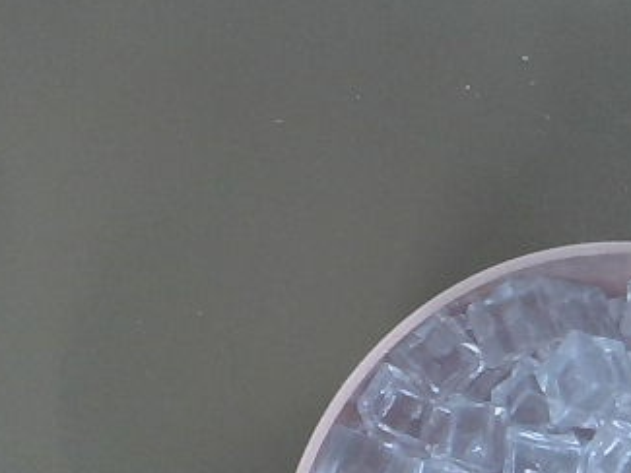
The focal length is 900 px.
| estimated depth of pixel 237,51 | 35.2 cm |
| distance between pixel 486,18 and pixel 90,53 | 15.4 cm |
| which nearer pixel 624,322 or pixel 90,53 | Pixel 624,322 |
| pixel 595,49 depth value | 36.1 cm |
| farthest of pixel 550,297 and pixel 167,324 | Pixel 167,324 |
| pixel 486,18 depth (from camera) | 35.8 cm |
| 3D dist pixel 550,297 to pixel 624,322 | 2.4 cm |
